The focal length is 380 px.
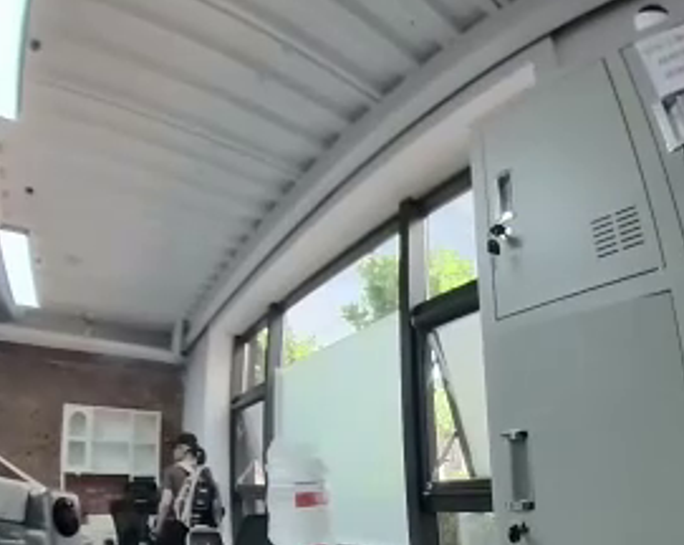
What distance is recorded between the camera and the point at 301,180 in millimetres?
2521

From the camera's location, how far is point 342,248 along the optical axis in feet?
8.581

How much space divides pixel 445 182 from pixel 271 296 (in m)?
1.787

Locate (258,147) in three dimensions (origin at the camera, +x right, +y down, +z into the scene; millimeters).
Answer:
(-486, -709, 2372)

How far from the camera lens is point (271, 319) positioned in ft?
11.038

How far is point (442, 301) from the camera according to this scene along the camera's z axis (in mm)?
1631

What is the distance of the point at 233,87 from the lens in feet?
6.591

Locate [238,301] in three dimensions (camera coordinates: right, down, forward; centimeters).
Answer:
(-85.3, 21.7, 337.0)

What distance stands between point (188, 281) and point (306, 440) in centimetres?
198.5

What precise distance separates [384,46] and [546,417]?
1802mm

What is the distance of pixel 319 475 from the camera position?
1409 mm

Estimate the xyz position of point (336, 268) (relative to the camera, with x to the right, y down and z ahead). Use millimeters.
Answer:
(-34, -25, 2704)

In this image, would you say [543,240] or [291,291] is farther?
[291,291]

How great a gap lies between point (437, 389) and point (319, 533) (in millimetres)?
794

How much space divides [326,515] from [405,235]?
4.512 feet

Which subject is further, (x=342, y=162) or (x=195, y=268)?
(x=195, y=268)

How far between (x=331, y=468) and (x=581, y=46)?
239.5cm

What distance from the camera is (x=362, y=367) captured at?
7.027ft

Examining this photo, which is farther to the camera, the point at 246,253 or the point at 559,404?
the point at 246,253

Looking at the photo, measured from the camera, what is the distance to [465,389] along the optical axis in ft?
4.890

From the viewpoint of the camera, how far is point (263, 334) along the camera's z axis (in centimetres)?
357.3

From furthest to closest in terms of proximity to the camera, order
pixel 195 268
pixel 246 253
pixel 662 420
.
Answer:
1. pixel 195 268
2. pixel 246 253
3. pixel 662 420

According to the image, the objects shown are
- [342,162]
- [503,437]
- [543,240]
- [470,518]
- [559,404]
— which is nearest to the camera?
[559,404]
